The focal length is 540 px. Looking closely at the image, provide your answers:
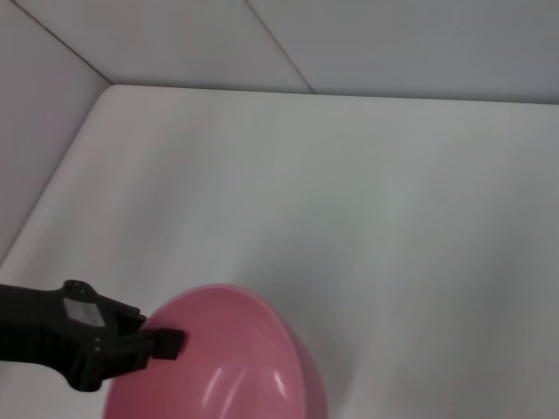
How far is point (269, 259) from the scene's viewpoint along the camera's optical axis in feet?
1.705

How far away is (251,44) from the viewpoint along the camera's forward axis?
1.768ft

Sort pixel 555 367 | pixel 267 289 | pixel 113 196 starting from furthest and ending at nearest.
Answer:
pixel 113 196 → pixel 267 289 → pixel 555 367

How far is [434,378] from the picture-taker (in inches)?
16.89

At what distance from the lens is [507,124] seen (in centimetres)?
46.8

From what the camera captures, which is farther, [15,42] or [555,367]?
[15,42]

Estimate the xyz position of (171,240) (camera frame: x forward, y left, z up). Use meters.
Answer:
(0.587, 0.101, -0.039)

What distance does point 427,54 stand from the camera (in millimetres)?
447

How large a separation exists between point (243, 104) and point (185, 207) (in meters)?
0.132

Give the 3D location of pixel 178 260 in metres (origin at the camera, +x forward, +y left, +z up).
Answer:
(0.571, 0.091, -0.059)

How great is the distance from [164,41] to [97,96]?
25.3 cm

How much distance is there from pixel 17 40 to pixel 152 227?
321 mm

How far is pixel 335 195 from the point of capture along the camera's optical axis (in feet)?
1.688

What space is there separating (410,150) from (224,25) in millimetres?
212

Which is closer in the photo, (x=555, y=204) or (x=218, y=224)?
(x=555, y=204)

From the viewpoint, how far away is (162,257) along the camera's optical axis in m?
0.586

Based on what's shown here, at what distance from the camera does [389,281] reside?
0.467 meters

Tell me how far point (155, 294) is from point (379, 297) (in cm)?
23.6

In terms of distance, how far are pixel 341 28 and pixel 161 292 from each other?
0.315 metres

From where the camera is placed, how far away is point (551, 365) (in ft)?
1.303

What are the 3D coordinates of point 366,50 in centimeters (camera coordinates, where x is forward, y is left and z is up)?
(47.1, -8.7, 13.4)

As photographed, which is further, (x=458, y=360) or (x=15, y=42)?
(x=15, y=42)

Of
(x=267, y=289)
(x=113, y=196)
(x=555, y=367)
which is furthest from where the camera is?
(x=113, y=196)
